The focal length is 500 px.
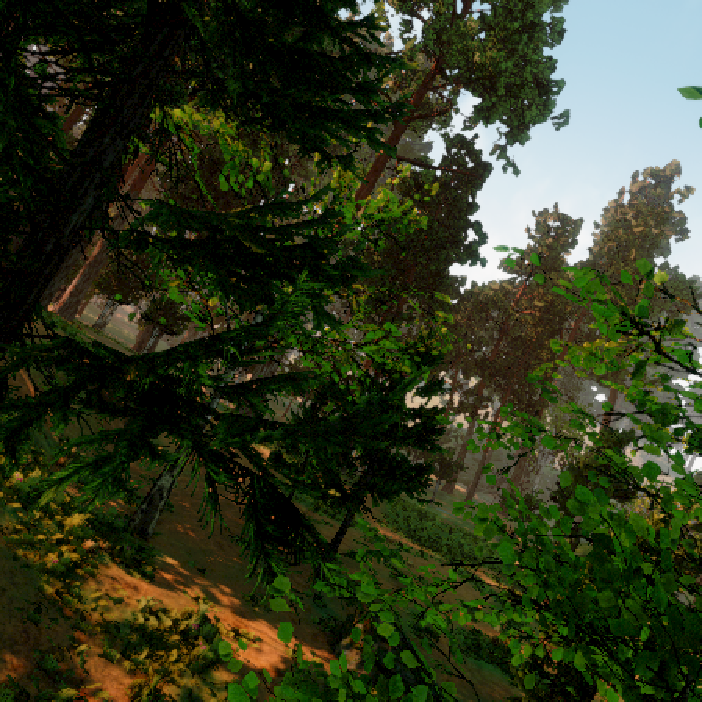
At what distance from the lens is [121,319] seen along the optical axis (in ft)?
248

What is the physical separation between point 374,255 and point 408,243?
720 cm

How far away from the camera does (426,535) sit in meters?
31.9

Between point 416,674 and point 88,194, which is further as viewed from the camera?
point 88,194

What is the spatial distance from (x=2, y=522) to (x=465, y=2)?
43754 millimetres

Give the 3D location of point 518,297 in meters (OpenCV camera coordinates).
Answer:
(20.28, -6.49, 58.89)

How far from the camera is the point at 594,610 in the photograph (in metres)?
3.12

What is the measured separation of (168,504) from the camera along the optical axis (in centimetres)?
1695

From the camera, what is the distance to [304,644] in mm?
11815

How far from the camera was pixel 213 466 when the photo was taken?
13.7 feet

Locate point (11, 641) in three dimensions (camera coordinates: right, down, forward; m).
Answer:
(-4.82, 4.14, 7.63)

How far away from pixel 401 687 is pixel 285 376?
2804mm

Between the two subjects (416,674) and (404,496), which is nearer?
(416,674)

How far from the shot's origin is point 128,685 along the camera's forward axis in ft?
25.5

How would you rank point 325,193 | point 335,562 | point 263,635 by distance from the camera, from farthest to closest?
point 335,562 > point 263,635 > point 325,193

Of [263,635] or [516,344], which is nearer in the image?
[263,635]

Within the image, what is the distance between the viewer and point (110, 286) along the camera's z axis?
34.9 m

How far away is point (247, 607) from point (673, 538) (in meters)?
11.1

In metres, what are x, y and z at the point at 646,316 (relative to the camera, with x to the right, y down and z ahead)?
(3.78, -0.45, 6.15)

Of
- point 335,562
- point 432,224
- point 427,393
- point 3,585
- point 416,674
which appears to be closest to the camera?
point 416,674

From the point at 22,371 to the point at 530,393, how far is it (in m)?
48.8

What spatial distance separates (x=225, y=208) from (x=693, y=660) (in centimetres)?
4302

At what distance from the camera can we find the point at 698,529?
2814 cm
